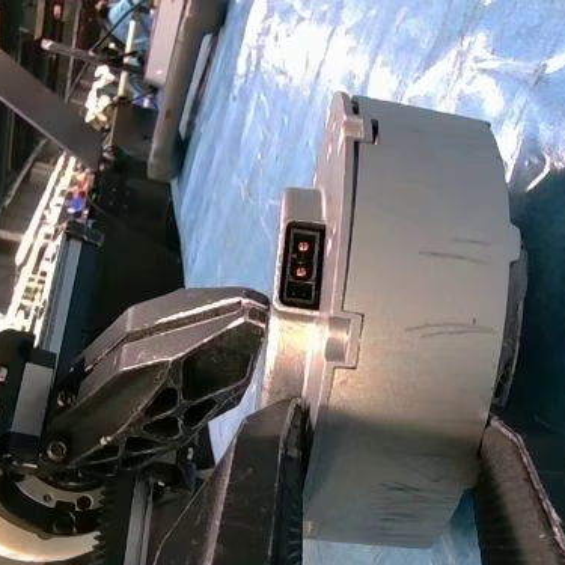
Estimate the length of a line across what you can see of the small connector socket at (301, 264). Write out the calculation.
Physical size: about 1.4 cm
Endpoints: (299, 307), (304, 224)
Apparent size = sqrt((304 - 299)^2 + (307 - 224)^2) = 83 px
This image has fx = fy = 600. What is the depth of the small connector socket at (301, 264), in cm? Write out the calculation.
Depth = focal length * physical size / apparent size = 600 * 1.4 / 83 = 10.1 cm
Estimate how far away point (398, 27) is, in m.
0.200
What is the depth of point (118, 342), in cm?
13.3
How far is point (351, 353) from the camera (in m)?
0.083
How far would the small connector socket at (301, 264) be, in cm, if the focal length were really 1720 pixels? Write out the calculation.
Depth = focal length * physical size / apparent size = 1720 * 1.4 / 83 = 29.0 cm
